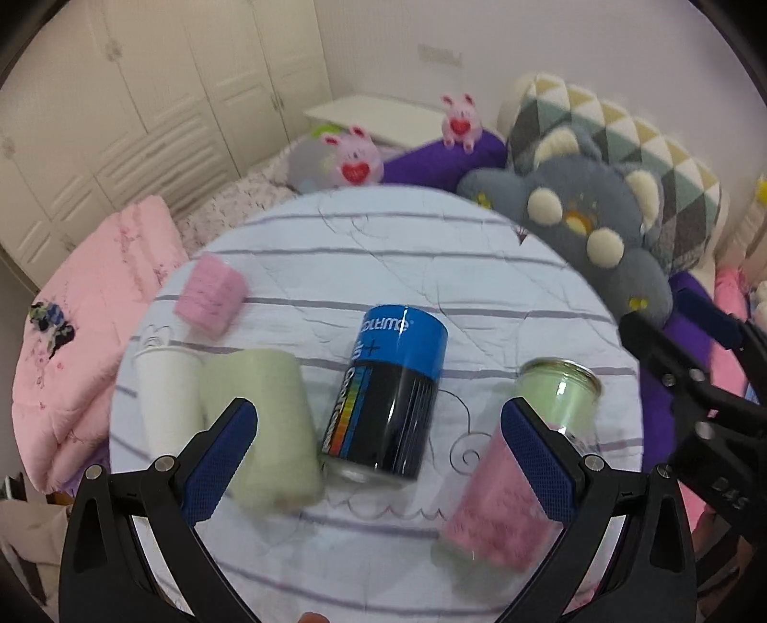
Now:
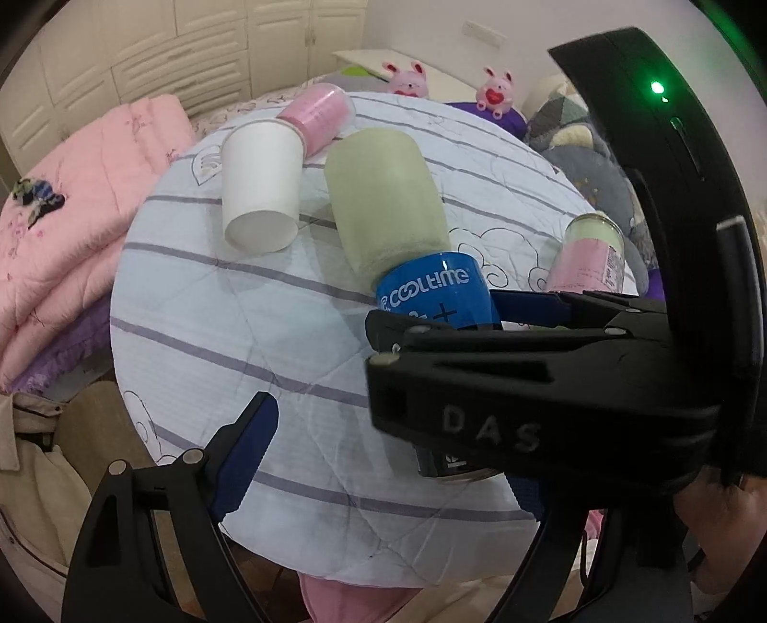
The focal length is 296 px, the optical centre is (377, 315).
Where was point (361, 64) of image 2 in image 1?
[330, 120]
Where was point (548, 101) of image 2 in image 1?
[521, 110]
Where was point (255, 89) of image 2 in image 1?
[240, 165]
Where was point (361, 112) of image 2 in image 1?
[276, 245]
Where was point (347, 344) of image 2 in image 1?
[261, 544]
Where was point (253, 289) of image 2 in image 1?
hidden
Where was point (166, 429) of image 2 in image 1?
[166, 579]
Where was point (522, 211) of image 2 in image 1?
[458, 346]
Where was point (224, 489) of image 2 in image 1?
on the gripper
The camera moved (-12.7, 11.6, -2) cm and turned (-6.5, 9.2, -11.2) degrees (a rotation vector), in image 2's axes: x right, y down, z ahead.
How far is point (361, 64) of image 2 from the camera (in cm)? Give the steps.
Same point in image 1: (330, 120)
Lens distortion: too large to triangulate
Estimated depth ≈ 104.6 cm
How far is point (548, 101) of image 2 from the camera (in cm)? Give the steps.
Same point in image 1: (521, 110)
Lens distortion: too large to triangulate
Estimated depth ≈ 65.4 cm
